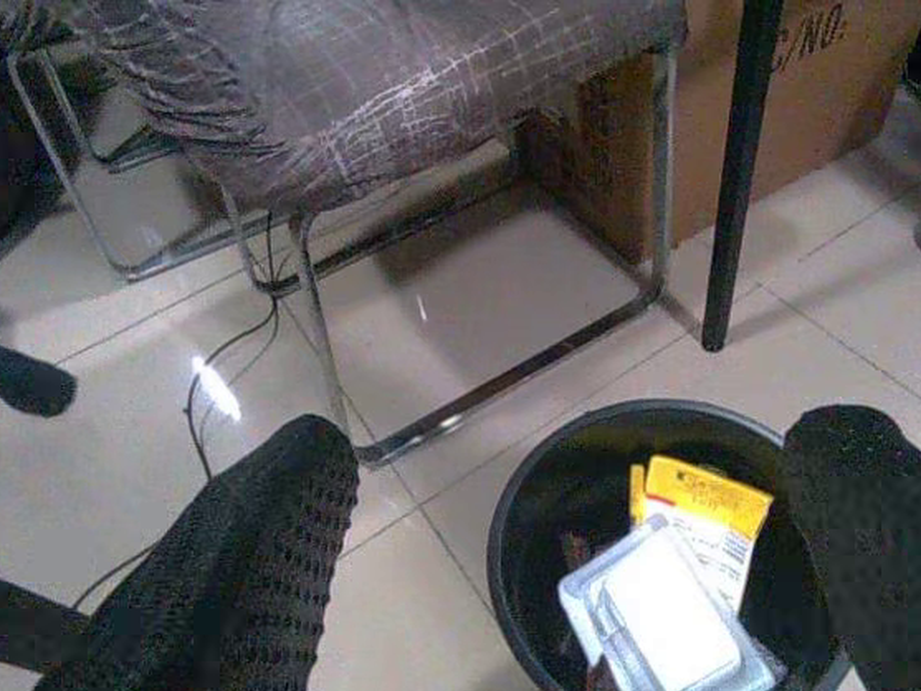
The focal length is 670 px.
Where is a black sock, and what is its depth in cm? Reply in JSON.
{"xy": [35, 387], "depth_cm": 96.1}
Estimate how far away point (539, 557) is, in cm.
60.7
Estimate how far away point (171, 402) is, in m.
0.959
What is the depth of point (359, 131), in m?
0.552
